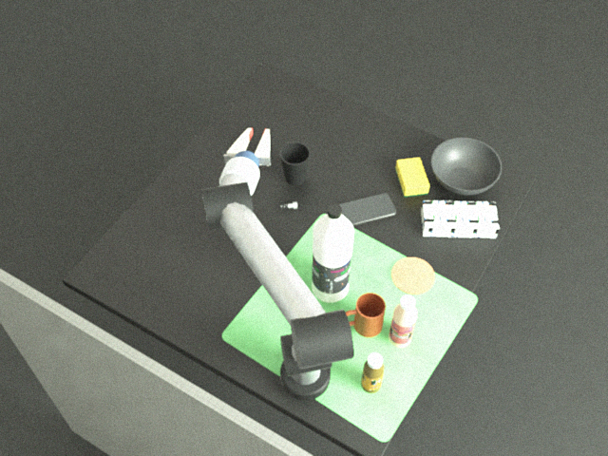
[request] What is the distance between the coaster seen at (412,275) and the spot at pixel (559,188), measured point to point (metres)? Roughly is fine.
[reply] 1.2 metres
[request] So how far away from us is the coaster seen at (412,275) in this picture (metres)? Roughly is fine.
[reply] 1.9 metres
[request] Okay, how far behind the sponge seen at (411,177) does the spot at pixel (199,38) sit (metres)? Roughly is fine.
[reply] 1.3 metres
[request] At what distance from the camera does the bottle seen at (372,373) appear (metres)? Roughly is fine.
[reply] 1.6 metres
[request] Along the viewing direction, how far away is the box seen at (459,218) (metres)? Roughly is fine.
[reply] 1.9 metres
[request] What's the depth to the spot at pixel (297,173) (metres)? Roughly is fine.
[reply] 2.0 metres
